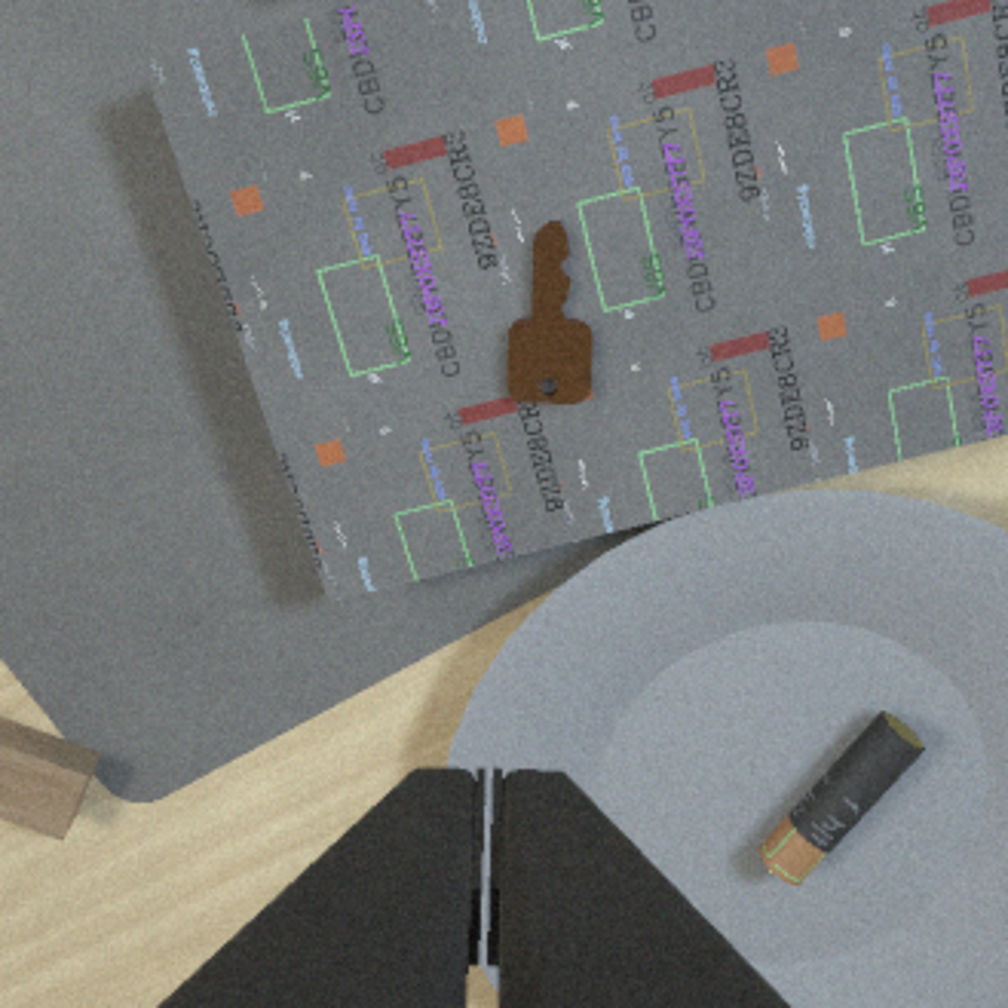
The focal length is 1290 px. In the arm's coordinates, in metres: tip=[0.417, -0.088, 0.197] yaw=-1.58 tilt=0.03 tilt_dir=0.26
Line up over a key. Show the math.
Key: at (549, 332)
Spot straight below the gripper: (508, 370)
Gap right in the picture ≈ 0.009 m
Gap up in the picture ≈ 0.009 m
Picture right, in the arm's axes = (cos(yaw), sin(yaw)) = (cos(-1.58), sin(-1.58)) = (-0.009, -1.000)
Picture up, in the arm's axes = (-sin(yaw), cos(yaw)) = (1.000, -0.009)
Move = gap right × picture right + gap up × picture up = 0.009 × (-0.009, -1.000) + 0.009 × (1.000, -0.009) = (0.009, -0.009) m
New position = tip + move = (0.417, -0.088) + (0.009, -0.009) = (0.426, -0.097) m
Length of the move = √(0.009² + (-0.009)²) = 0.013 m
Lined up already (within 0.02 m)? 0.013 < 0.02, so yes
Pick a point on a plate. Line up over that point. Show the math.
Plate: at (773, 693)
Spot straight below the gripper: (508, 370)
Gap right in the picture ≈ 0.071 m
Gap up in the picture ≈ -0.088 m
Picture right, in the arm's axes = (cos(yaw), sin(yaw)) = (cos(-1.58), sin(-1.58)) = (-0.009, -1.000)
Picture up, in the arm's axes = (-sin(yaw), cos(yaw)) = (1.000, -0.009)
Move = gap right × picture right + gap up × picture up = 0.071 × (-0.009, -1.000) + (-0.088) × (1.000, -0.009) = (-0.089, -0.070) m
New position = tip + move = (0.417, -0.088) + (-0.089, -0.070) = (0.328, -0.158) m
Length of the move = √((-0.089)² + (-0.070)²) = 0.113 m
Lined up already (within 0.02 m)? 0.113 ≥ 0.02, so no
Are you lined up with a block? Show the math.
Block: at (1, 767)
Spot straight below the gripper: (508, 370)
Gap right in the picture ≈ -0.124 m
Gap up in the picture ≈ -0.110 m
Picture right, in the arm's axes = (cos(yaw), sin(yaw)) = (cos(-1.58), sin(-1.58)) = (-0.009, -1.000)
Picture up, in the arm's axes = (-sin(yaw), cos(yaw)) = (1.000, -0.009)
Move = gap right × picture right + gap up × picture up = -0.124 × (-0.009, -1.000) + (-0.110) × (1.000, -0.009) = (-0.109, 0.125) m
New position = tip + move = (0.417, -0.088) + (-0.109, 0.125) = (0.308, 0.037) m
Length of the move = √((-0.109)² + 0.125²) = 0.166 m
Lined up (within 0.02 m)? 0.166 ≥ 0.02, so no
